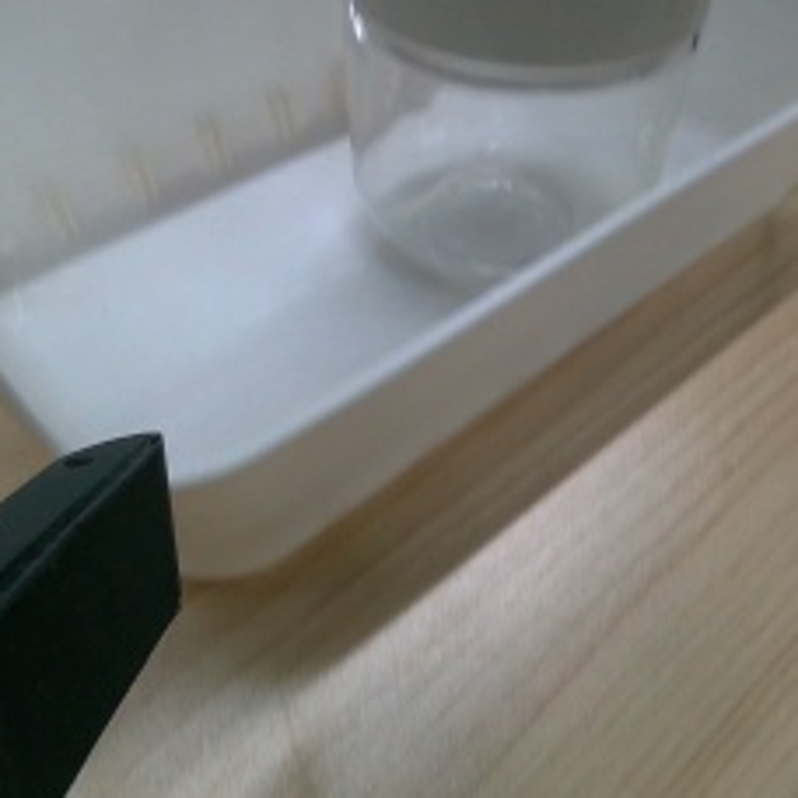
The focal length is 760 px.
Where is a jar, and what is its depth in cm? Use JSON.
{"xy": [502, 166], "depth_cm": 16.3}
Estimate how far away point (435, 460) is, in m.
0.18
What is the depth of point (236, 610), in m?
0.16
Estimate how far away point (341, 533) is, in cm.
16.9
